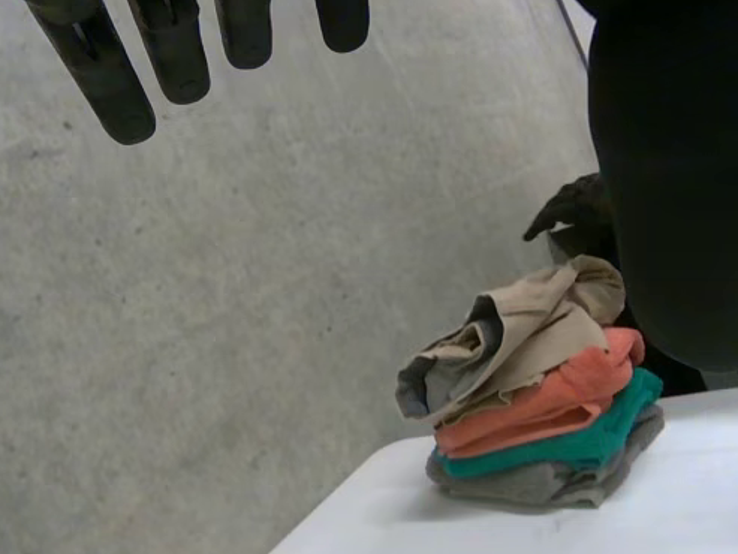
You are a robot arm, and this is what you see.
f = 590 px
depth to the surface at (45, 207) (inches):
26.2
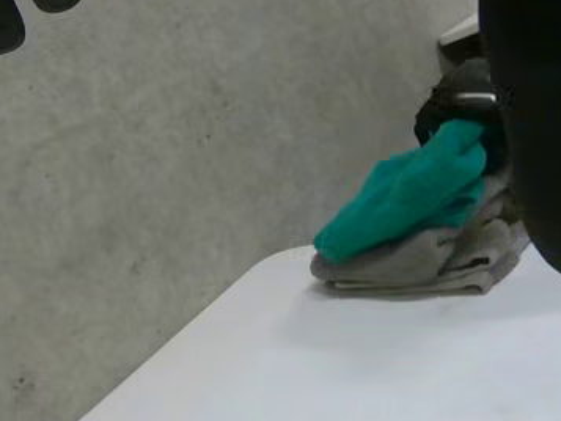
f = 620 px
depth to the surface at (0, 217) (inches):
26.2
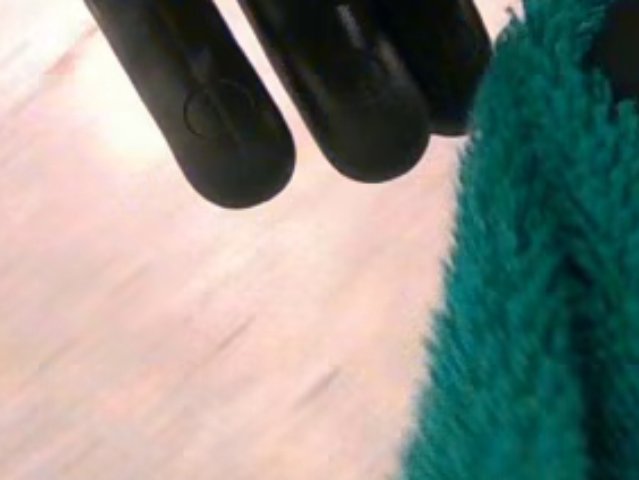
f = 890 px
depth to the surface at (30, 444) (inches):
20.5
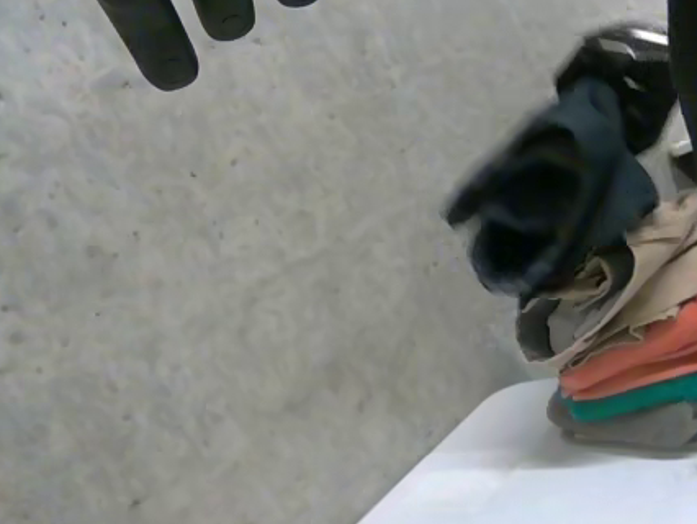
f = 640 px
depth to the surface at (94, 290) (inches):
25.9
